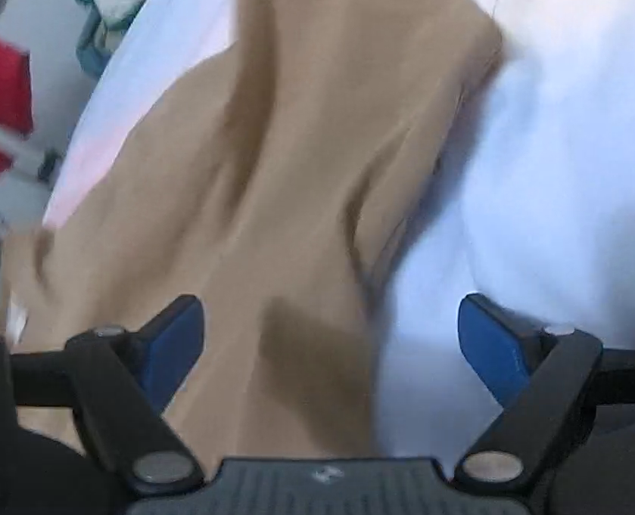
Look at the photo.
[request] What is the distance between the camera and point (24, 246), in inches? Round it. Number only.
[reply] 14
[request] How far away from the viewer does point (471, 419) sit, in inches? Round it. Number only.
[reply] 5
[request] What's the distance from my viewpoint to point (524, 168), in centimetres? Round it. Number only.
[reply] 15
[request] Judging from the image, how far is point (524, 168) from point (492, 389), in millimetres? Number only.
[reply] 70
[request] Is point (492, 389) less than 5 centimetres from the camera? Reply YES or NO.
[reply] NO.
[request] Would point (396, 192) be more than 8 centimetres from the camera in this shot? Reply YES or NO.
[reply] YES.
